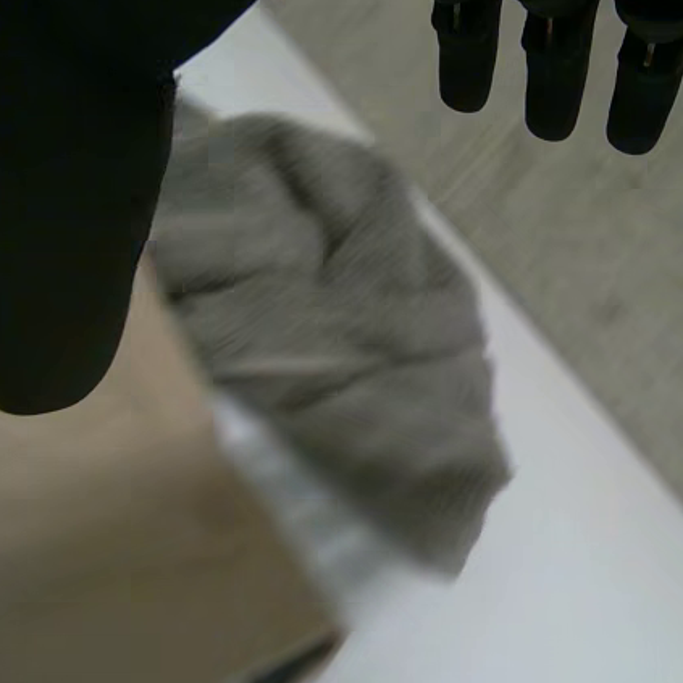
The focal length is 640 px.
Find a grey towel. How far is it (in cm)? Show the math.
Position in the image: (320, 305)
Endpoints: (259, 409), (419, 225)
Apparent span = √((419 - 259)² + (409 - 225)²) = 244 px
Actual span ≈ 12.8 cm
Depth = focal length · actual span / apparent span = 640 · 12.8 / 244 = 33.6 cm
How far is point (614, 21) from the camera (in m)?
0.576
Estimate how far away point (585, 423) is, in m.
0.585
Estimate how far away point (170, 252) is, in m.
0.311
